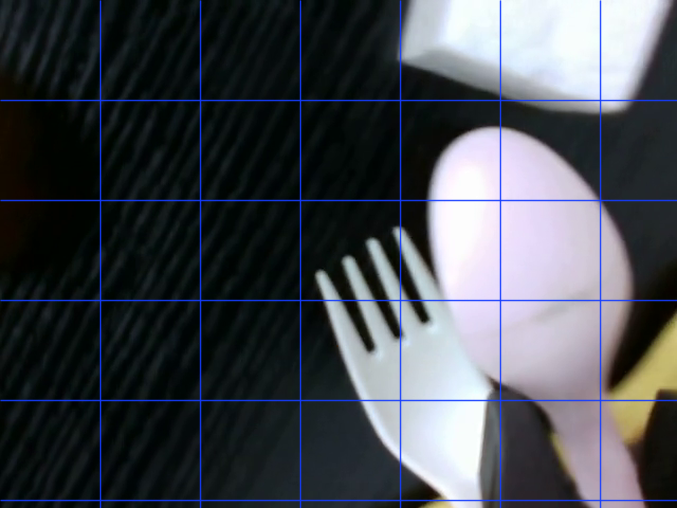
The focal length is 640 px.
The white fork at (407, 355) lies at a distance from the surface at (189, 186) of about 0.056 m.
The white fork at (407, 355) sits 0.134 m from the camera.
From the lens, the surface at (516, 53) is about 0.104 m away.
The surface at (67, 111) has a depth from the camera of 0.120 m.
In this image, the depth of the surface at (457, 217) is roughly 0.116 m.
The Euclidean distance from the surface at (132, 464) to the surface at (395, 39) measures 0.104 m.
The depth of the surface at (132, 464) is 0.140 m.
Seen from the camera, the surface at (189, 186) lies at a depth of 0.126 m.
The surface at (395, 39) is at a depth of 0.122 m.
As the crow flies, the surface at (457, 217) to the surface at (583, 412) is 0.045 m.
